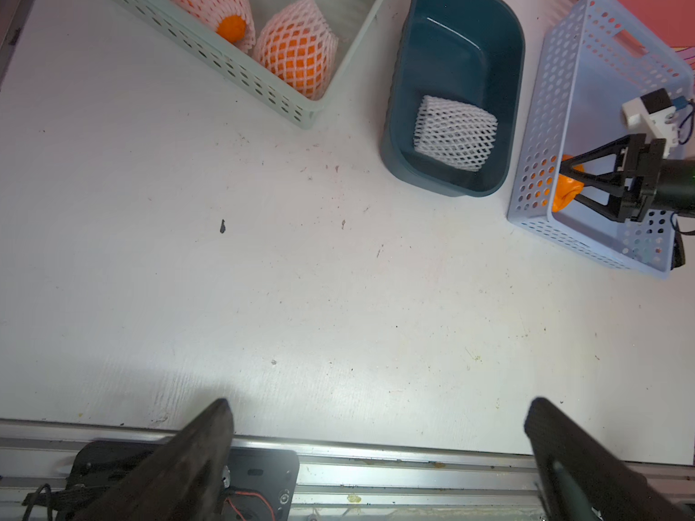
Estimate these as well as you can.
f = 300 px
* **fingertip-to-green basket located at <349, 5> lateral offset (m; positive means right):** -0.04
* **fingertip plane to the green basket located at <349, 5> (m):** 0.40
